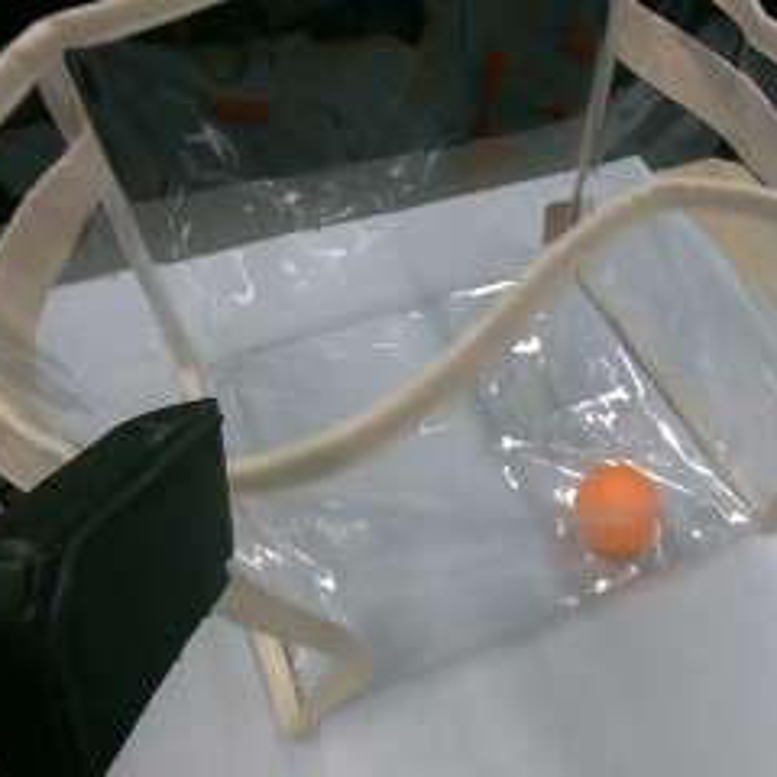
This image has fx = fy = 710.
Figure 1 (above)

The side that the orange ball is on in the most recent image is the right.
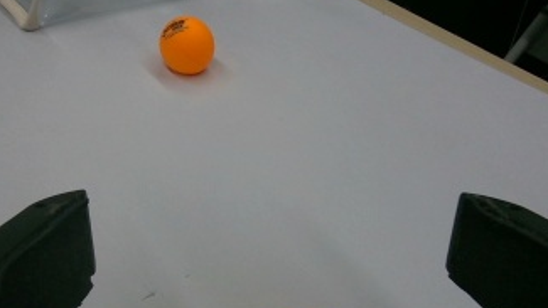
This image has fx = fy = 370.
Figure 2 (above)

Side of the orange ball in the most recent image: left.
